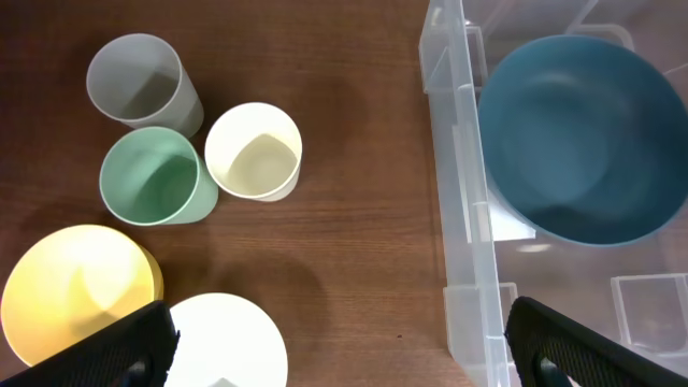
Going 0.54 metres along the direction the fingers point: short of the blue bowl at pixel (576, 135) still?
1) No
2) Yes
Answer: 1)
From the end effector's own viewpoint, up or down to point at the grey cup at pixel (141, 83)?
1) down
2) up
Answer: 2)
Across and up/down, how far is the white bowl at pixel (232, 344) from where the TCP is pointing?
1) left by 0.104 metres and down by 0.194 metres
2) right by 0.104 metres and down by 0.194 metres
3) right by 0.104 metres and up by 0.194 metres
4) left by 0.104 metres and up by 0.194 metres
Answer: 1)
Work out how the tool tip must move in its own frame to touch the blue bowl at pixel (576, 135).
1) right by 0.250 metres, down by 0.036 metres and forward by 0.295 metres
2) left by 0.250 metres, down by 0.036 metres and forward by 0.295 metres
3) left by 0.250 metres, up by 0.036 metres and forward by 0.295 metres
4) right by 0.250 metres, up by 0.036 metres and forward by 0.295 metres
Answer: 1)
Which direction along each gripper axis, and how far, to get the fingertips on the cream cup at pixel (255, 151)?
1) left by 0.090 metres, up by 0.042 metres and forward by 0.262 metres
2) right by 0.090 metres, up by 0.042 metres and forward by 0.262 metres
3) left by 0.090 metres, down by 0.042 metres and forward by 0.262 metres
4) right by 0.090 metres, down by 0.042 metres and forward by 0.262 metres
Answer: 3)
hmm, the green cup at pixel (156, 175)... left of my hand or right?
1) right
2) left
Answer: 2)
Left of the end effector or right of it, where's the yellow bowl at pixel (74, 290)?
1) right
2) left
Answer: 2)
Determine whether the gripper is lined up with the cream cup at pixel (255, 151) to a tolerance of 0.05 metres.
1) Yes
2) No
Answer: 2)
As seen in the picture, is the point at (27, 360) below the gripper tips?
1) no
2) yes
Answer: 2)
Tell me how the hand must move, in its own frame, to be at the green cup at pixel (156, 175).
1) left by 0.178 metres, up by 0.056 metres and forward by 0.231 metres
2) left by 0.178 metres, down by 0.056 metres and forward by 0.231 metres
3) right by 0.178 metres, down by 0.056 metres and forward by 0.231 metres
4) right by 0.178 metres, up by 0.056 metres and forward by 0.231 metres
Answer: 2)
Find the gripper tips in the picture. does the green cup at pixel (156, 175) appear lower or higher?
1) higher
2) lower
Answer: 1)
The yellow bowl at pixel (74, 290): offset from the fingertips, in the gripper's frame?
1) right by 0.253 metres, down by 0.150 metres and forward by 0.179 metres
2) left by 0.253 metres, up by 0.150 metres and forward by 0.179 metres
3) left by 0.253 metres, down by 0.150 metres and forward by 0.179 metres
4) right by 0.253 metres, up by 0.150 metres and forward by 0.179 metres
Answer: 3)
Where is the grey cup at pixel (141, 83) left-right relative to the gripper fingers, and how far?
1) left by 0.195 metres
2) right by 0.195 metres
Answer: 1)
